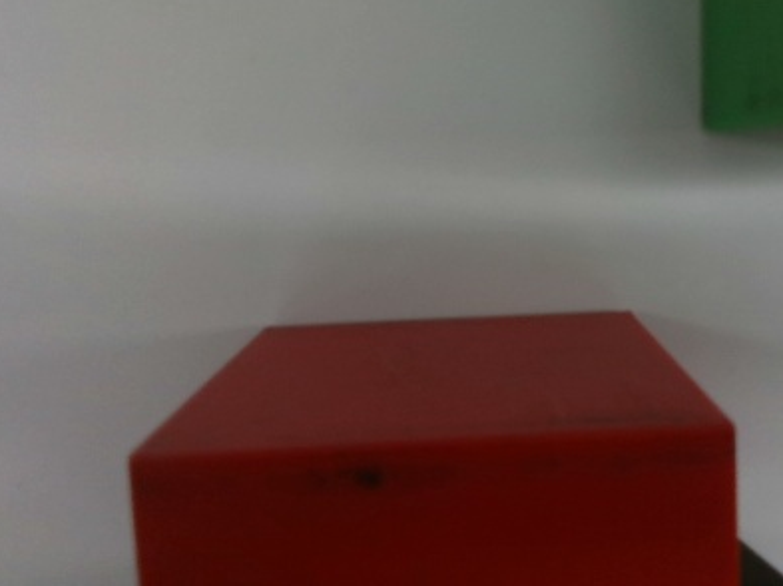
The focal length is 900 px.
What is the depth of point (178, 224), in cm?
13.4
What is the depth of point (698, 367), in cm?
13.6
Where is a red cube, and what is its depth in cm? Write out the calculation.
Pixel: (439, 449)
Edge pixels: (136, 449), (734, 449)
Size in pixels = 734 - 136 = 598 px
True size: about 5.5 cm
Depth = focal length * true size / size in pixels = 900 * 5.5 / 598 = 8.3 cm
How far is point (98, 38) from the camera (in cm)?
13.0
